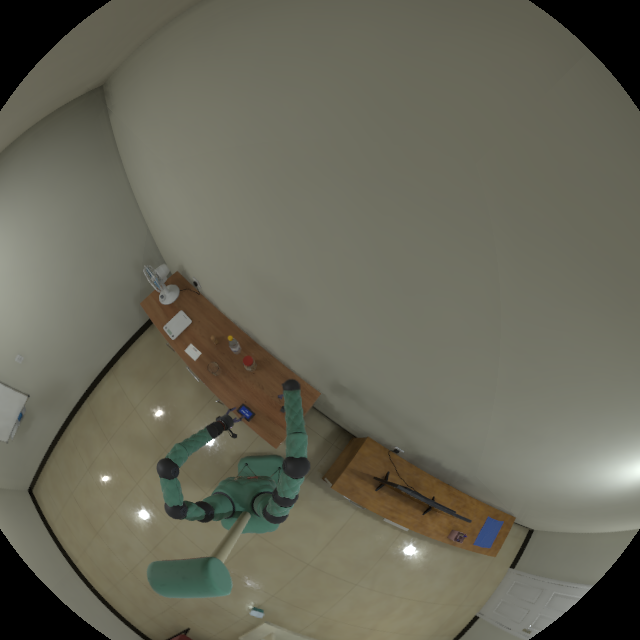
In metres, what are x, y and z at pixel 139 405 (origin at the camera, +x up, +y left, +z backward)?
(-0.950, 2.006, -1.883)

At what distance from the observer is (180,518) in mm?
565

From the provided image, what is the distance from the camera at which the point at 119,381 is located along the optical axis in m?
1.95

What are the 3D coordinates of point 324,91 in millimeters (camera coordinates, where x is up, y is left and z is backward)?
(383, -8, -250)

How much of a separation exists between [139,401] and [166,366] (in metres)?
0.55

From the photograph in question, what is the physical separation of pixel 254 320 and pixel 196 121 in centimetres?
106.8

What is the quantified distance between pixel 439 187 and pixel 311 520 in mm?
2494

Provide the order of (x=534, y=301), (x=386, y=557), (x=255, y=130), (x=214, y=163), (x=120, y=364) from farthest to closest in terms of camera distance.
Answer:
(x=120, y=364) > (x=386, y=557) > (x=214, y=163) > (x=255, y=130) > (x=534, y=301)

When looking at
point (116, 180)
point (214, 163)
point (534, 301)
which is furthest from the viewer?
point (116, 180)

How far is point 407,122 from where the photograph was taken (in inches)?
9.11

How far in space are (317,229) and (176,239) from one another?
4.182 feet

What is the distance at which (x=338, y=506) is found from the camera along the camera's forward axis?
1695 millimetres

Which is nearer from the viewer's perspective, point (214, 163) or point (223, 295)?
point (214, 163)

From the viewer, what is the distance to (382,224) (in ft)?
1.31

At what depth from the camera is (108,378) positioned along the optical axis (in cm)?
193.1

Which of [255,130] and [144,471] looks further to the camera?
[144,471]

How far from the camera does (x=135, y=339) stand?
221.8 centimetres

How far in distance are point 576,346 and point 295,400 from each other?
36.37 inches

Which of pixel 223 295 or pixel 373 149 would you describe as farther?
pixel 223 295

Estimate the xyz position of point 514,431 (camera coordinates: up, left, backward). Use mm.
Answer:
(-376, -655, -513)

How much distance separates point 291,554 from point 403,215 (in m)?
2.67

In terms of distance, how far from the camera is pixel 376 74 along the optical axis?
19.0cm

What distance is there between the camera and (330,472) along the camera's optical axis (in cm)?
174.1
